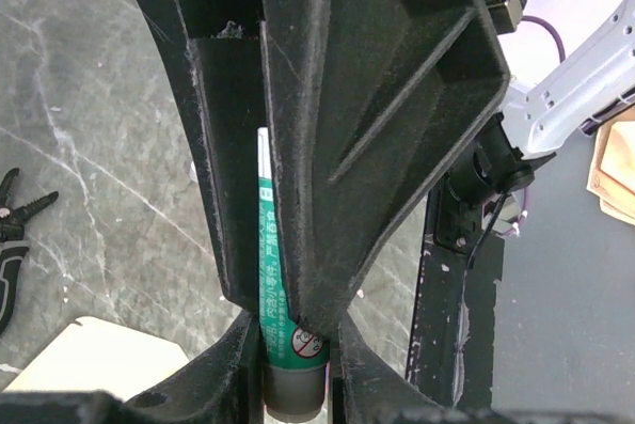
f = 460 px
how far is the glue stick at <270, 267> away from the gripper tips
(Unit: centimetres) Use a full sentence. Distance from the claw tips to the glue stick at <270, 267> is estimated at 4.5 centimetres.
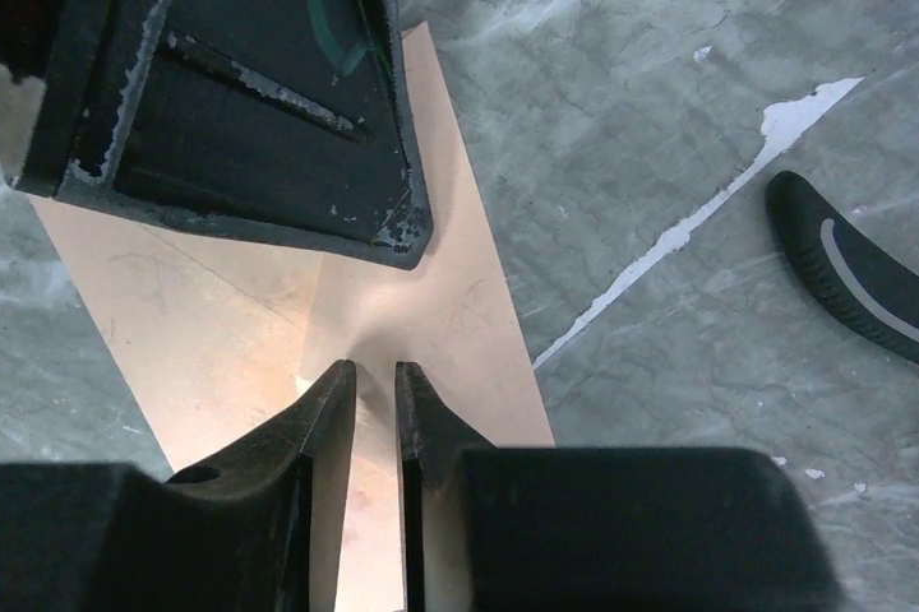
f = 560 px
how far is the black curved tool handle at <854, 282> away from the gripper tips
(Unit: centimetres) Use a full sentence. Distance from the claw tips to the black curved tool handle at <854, 282> is estimated at 11.5 centimetres.
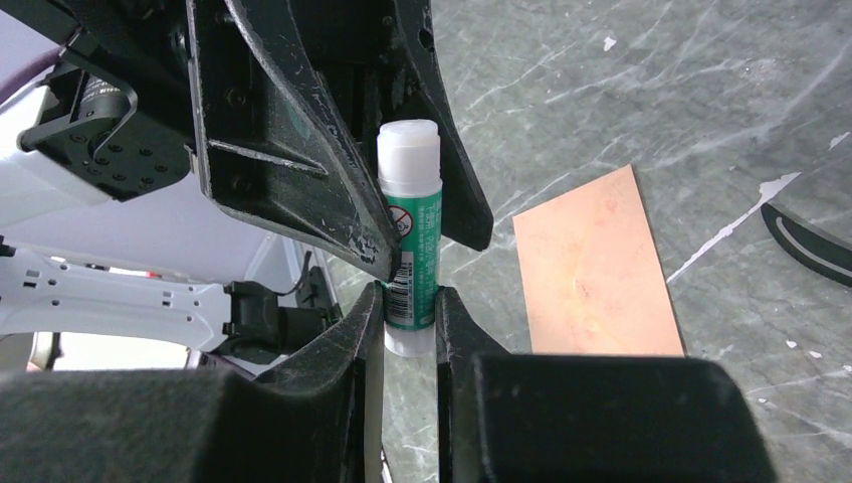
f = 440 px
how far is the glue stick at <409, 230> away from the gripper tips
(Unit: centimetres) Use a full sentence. Distance from the claw tips to the glue stick at <409, 230> is estimated at 3.2 centimetres.
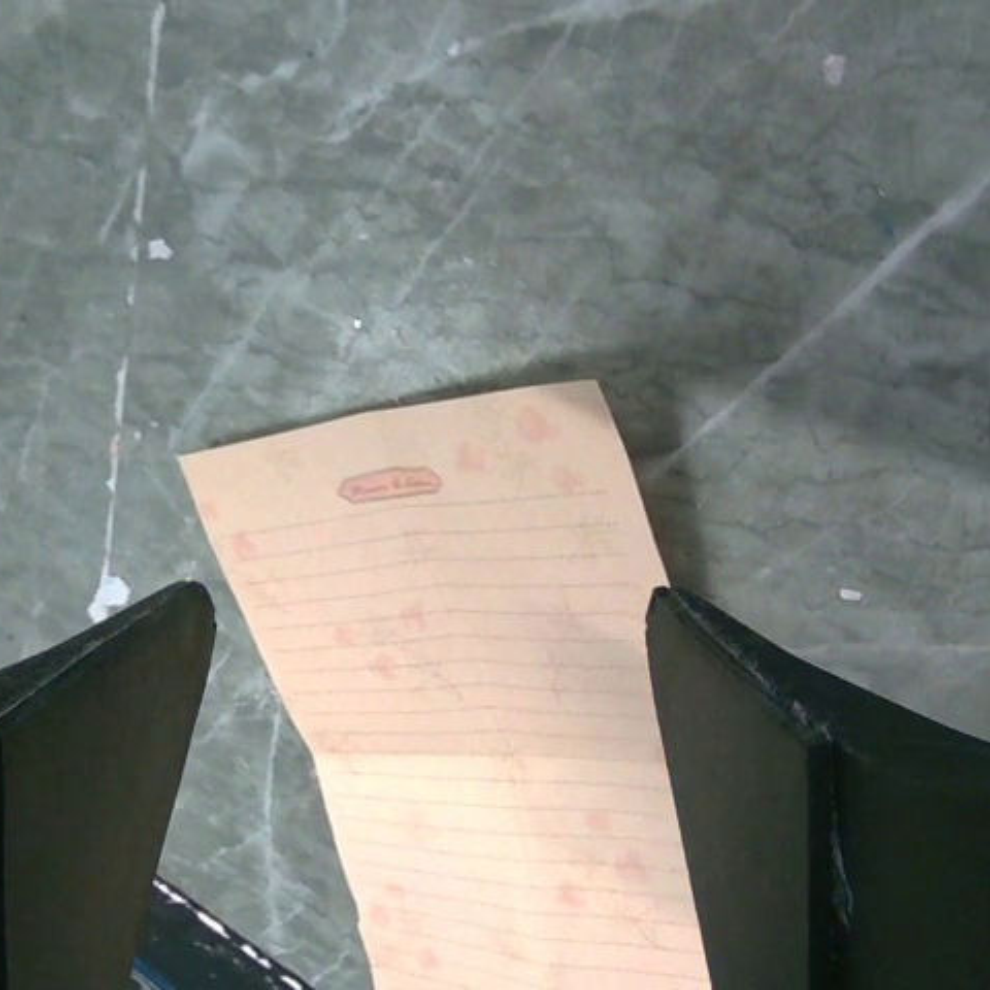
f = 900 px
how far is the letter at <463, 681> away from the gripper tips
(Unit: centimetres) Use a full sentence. Distance from the claw tips to the letter at <463, 681> is estimated at 11.1 centimetres.
